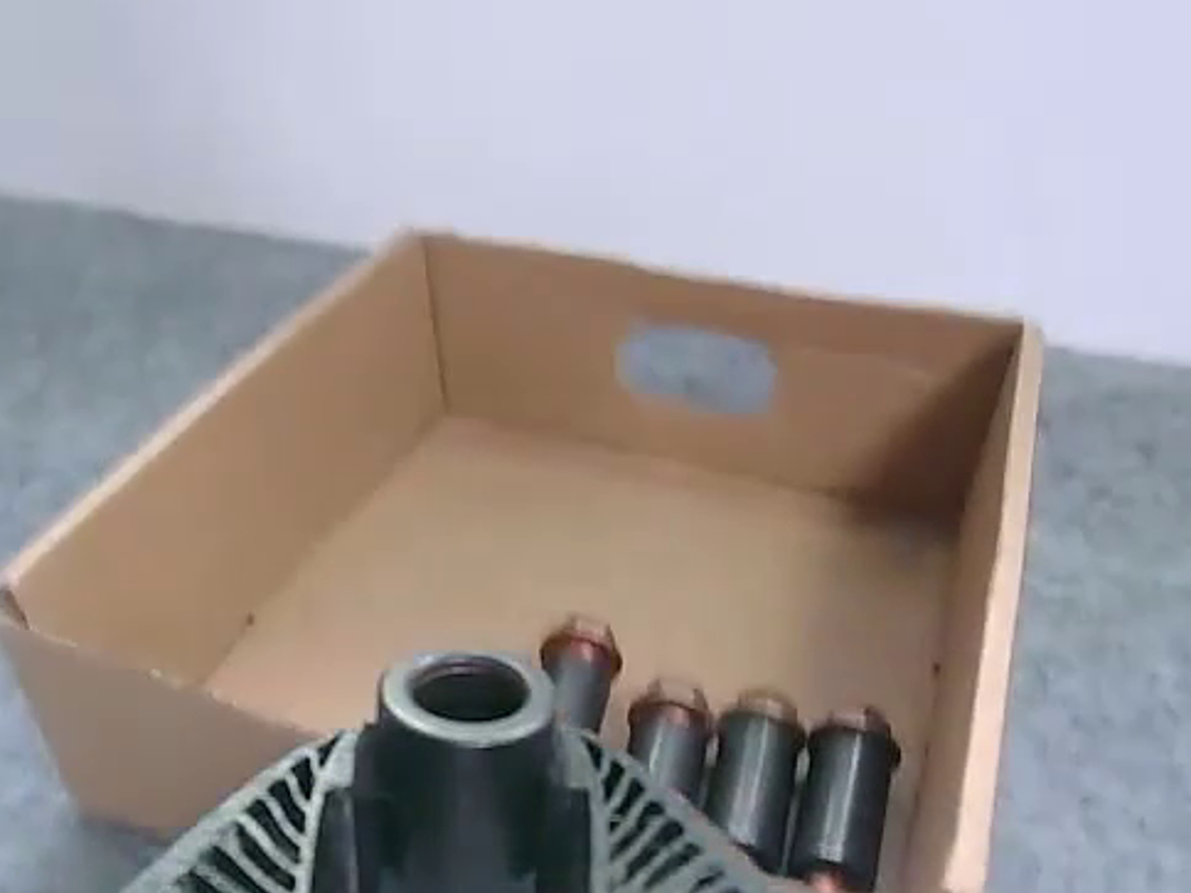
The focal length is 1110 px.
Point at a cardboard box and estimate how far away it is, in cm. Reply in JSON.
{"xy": [431, 466], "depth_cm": 35.2}
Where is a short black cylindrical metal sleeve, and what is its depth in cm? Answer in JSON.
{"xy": [458, 741], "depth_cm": 11.0}
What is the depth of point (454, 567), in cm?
31.5
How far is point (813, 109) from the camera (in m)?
0.418
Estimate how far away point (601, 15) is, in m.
0.423
